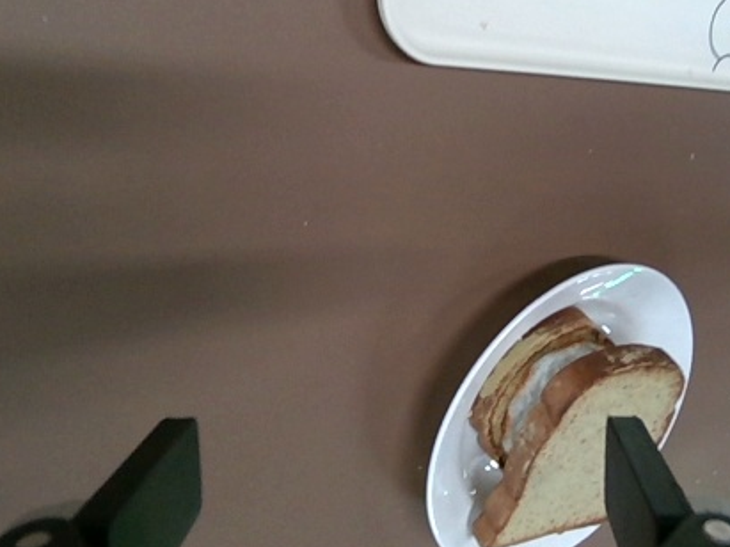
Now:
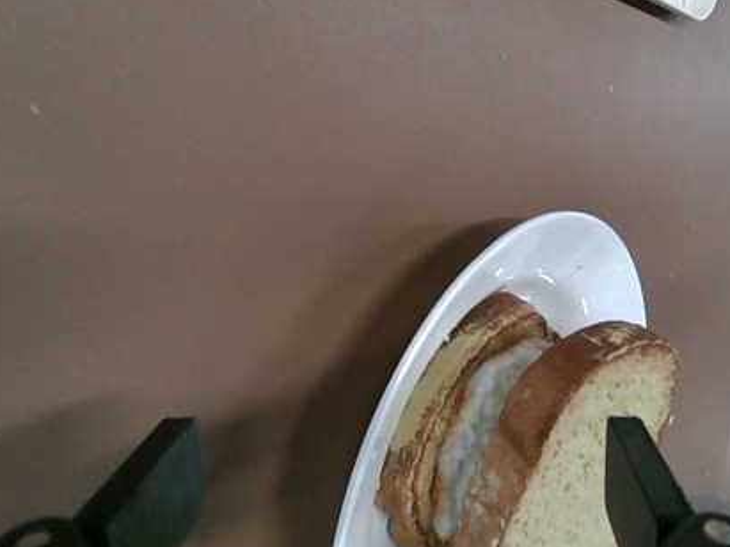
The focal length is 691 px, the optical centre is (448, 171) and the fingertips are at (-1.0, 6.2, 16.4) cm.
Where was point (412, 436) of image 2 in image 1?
[493, 391]
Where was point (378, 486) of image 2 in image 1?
[470, 415]
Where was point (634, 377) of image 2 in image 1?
[640, 383]
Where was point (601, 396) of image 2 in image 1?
[610, 393]
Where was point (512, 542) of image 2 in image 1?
[540, 464]
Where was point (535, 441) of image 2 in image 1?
[558, 412]
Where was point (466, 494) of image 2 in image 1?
[518, 431]
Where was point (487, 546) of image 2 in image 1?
[524, 463]
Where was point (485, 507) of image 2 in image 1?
[526, 442]
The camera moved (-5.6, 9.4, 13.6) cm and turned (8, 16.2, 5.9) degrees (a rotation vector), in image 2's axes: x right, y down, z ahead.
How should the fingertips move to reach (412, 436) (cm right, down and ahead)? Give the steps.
In image 1: (493, 391)
Lens distortion: small
Corrected for the turn = (493, 391) rotated by (-8, -16.2, -5.9) degrees = (322, 513)
Disparity in x = 322 − 412 = -90 px
Pixels from centre = 322 − 448 = -126 px
Depth = (focal length × move right − pixels from centre × move ahead) / disparity = (691 × (-5.6) − (-126) × 13.6) / (-90) = (-3869.6 − (-1713.6)) / (-90) = -2156 / (-90) = 24.0 cm
Right of the camera = (x − centre x) × depth / focal length = (412 − 448) × 24.0 / 691 = -1.3 cm
Down from the camera = (y − centre y) × depth / focal length = (436 − 171) × 24.0 / 691 = 9.2 cm
Offset = (right, down, depth) − fingertips = (-1.3, 9.2, 24.0) − (-1.0, 6.2, 16.4) = (-0.3, 3.0, 7.6) cm
If I closed now, would that point be between the fingertips? no
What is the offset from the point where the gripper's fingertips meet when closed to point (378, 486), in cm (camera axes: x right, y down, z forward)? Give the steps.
In image 1: (470, 415)
Lens distortion: small
Corrected for the turn = (470, 415) rotated by (-8, -16.2, -5.9) degrees = (299, 546)
Disparity in x = 299 − 378 = -79 px
Pixels from centre = 299 − 448 = -149 px
Depth = (focal length × move right − pixels from centre × move ahead) / disparity = (691 × (-5.6) − (-149) × 13.6) / (-79) = (-3869.6 − (-2026.4)) / (-79) = -1843.2 / (-79) = 23.3 cm
Right of the camera = (x − centre x) × depth / focal length = (378 − 448) × 23.3 / 691 = -2.4 cm
Down from the camera = (y − centre y) × depth / focal length = (486 − 171) × 23.3 / 691 = 10.6 cm
Offset = (right, down, depth) − fingertips = (-2.4, 10.6, 23.3) − (-1.0, 6.2, 16.4) = (-1.4, 4.4, 6.9) cm
If I closed now, would that point be between the fingertips? no
